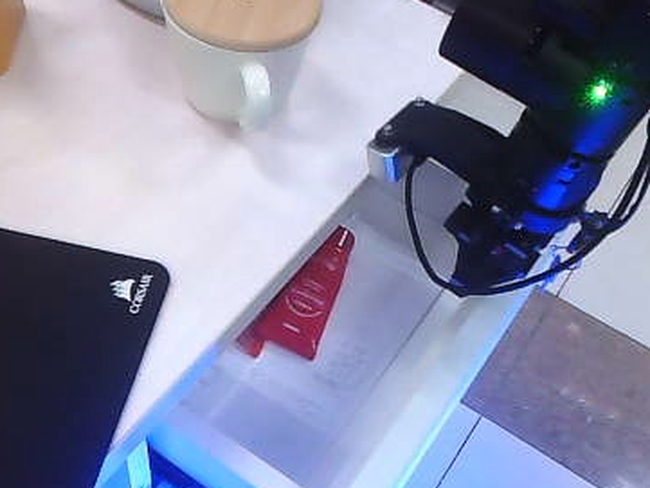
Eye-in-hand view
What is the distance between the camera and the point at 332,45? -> approx. 65.5 cm
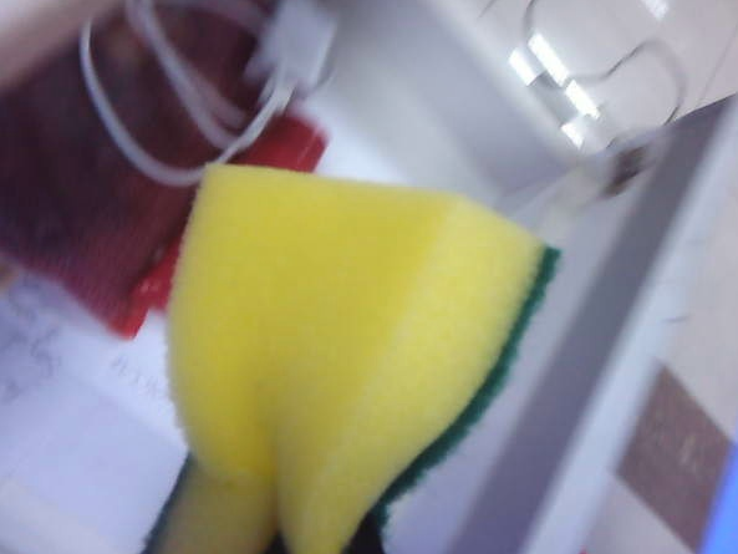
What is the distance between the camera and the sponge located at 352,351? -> approx. 8.7 cm
